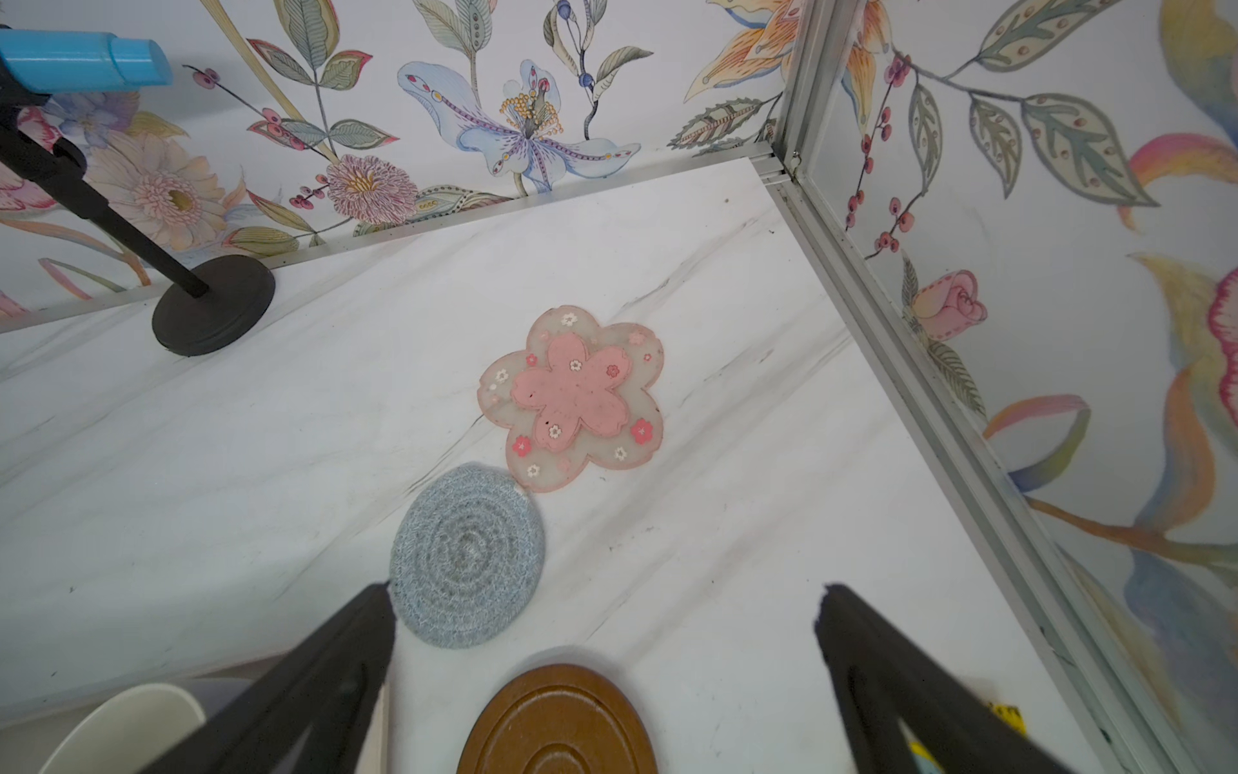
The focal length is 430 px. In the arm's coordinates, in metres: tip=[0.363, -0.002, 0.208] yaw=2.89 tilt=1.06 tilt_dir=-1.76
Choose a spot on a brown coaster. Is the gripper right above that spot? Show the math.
Brown coaster: at (560, 724)
Spot straight below the gripper: (637, 650)
Offset right in the picture ≈ -0.044 m
Offset up in the picture ≈ -0.032 m
Picture right, in the arm's axes = (cos(yaw), sin(yaw)) = (cos(2.89), sin(2.89)) = (-0.969, 0.249)
Picture up, in the arm's axes = (-sin(yaw), cos(yaw)) = (-0.249, -0.969)
Move = offset right × picture right + offset up × picture up = -0.044 × (-0.969, 0.249) + (-0.032) × (-0.249, -0.969) = (0.051, 0.020) m
New position = tip + move = (0.363, -0.002) + (0.051, 0.020) = (0.414, 0.018) m
Length of the move = √(0.051² + 0.020²) = 0.055 m
Lined up (within 0.02 m)? 0.055 ≥ 0.02, so no
